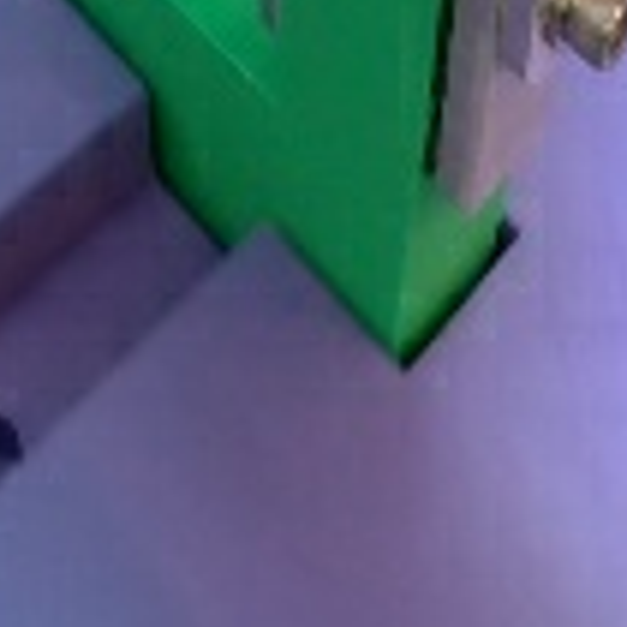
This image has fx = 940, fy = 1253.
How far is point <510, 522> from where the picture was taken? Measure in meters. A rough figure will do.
Depth: 0.15 m.
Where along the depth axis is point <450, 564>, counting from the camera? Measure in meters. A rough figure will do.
Roughly 0.15 m.
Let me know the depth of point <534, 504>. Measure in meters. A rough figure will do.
It's 0.15 m away.
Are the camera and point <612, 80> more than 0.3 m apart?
No.
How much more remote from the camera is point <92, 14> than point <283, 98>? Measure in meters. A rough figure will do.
About 0.04 m.
